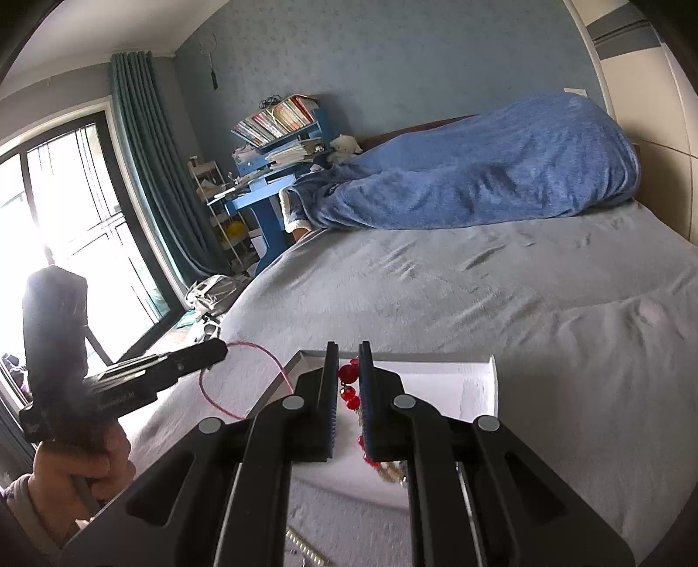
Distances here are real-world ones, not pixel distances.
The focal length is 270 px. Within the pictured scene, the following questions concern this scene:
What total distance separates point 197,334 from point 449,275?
1425 millimetres

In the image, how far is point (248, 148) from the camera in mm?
1628

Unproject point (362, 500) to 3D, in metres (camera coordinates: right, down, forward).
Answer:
(0.018, 0.215, 0.206)

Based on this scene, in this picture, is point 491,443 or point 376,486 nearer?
point 491,443

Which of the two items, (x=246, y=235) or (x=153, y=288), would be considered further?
(x=246, y=235)

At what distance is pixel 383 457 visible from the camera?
0.211 feet

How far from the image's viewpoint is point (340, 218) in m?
0.990

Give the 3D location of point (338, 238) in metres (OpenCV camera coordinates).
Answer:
(-0.024, -0.178, 0.990)

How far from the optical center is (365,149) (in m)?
1.501

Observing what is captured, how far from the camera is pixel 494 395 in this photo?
0.229m

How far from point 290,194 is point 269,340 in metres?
0.692

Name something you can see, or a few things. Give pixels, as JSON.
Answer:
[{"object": "red bead strand", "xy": [349, 384]}, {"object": "pink cord bracelet", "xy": [244, 380]}]

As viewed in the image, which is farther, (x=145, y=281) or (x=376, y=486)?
(x=145, y=281)

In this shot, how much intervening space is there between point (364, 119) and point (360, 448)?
1.715m

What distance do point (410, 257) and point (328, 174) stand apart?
0.736 meters

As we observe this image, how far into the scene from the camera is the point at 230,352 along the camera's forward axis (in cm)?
53.2

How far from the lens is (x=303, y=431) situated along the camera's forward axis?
0.070 meters

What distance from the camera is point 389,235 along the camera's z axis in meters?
0.879
